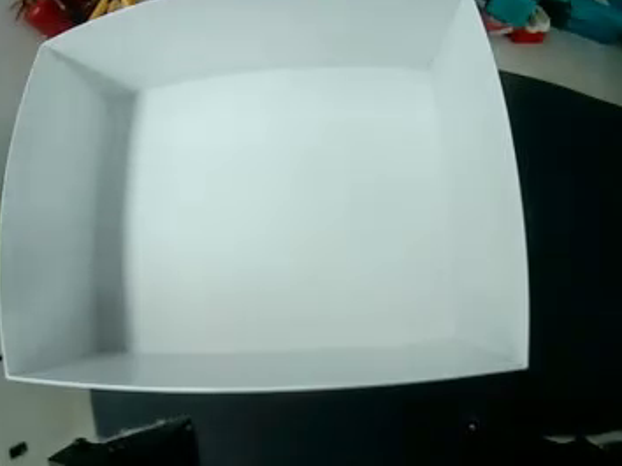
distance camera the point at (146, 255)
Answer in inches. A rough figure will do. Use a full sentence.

The distance from the camera to the point at (146, 255) is 14 inches.

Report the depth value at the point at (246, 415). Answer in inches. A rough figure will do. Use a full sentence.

Along the camera's viewing axis, the point at (246, 415) is 13 inches out.

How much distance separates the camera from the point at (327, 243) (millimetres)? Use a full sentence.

The point at (327, 243) lies at roughly 345 millimetres from the camera.

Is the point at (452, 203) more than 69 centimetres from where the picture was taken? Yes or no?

No

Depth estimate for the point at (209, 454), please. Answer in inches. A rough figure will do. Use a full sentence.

The z-distance from the camera to the point at (209, 454) is 13 inches.

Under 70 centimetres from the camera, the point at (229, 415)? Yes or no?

Yes

